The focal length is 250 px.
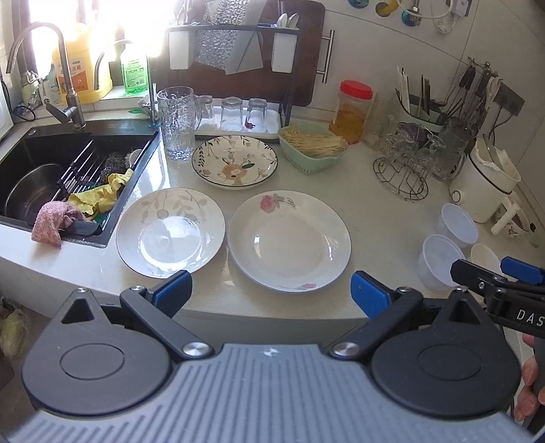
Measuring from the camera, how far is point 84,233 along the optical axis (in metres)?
0.389

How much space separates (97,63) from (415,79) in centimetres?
87.4

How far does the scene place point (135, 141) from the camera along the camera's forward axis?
2.041 feet

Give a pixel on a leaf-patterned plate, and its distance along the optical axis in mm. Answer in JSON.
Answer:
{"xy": [170, 232], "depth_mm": 420}

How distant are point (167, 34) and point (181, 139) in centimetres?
24.0

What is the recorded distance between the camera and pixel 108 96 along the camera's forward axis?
0.683m

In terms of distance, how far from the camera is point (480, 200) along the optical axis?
50.8 cm

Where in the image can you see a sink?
(51, 170)

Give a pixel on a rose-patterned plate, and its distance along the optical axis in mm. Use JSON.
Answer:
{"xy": [289, 240], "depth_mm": 437}

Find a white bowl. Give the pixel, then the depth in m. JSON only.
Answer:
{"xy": [485, 256], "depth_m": 0.434}

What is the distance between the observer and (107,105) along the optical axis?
0.688 m

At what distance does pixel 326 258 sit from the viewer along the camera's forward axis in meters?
0.412

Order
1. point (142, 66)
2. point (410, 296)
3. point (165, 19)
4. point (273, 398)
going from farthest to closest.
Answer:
point (142, 66) → point (165, 19) → point (410, 296) → point (273, 398)

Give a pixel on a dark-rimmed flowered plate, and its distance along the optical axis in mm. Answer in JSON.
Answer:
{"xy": [235, 162], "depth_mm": 558}

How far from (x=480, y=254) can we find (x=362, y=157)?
0.403 m

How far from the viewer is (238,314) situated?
1.131 feet

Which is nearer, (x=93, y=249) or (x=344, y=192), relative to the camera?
(x=93, y=249)

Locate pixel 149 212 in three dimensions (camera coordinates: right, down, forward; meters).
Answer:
(-0.223, -0.004, 0.427)

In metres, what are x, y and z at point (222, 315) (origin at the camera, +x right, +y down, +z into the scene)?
(-0.072, 0.146, 0.344)

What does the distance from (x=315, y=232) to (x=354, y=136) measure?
374mm

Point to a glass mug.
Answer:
[177, 123]

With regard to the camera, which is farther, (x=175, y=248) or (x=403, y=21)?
(x=403, y=21)

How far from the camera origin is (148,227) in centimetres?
41.8
